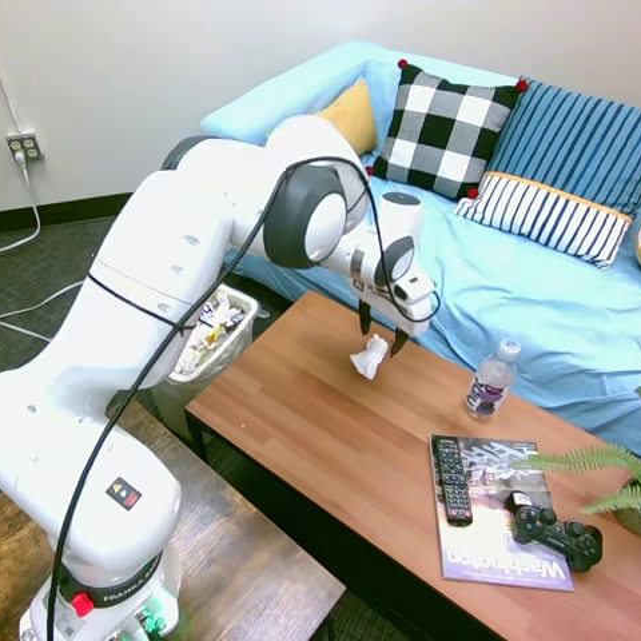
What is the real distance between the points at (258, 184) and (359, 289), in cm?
62.1
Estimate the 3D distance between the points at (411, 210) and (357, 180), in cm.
30.1
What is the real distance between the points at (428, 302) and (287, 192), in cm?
56.2
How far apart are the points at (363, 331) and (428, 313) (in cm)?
19.5
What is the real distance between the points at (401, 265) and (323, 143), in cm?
36.0
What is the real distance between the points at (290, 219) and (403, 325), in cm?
58.4
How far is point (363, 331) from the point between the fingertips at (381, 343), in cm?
4.6
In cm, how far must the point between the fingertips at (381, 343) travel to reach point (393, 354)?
5.1
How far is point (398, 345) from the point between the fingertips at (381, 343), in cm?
6.9
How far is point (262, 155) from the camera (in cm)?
52.1
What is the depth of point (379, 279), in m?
0.866
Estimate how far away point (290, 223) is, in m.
0.484
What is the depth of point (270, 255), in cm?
51.4
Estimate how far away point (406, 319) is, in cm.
99.1
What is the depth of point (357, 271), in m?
0.879
